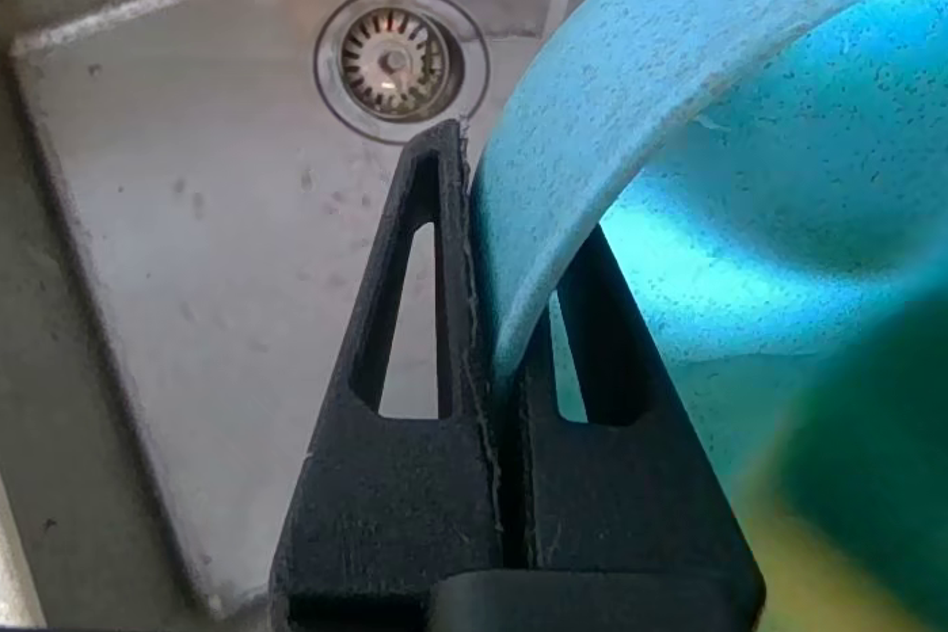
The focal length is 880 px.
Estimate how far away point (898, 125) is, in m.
0.161
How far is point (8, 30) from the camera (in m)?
0.572
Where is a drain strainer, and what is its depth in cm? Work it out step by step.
Position in the image: (399, 68)
Edges: (321, 94), (476, 28)
Apparent size = sqrt((476 - 321)^2 + (94 - 28)^2) = 168 px
Physical size: about 12.2 cm
Distance = focal length * physical size / apparent size = 880 * 12.2 / 168 = 63.9 cm
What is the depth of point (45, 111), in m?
0.575
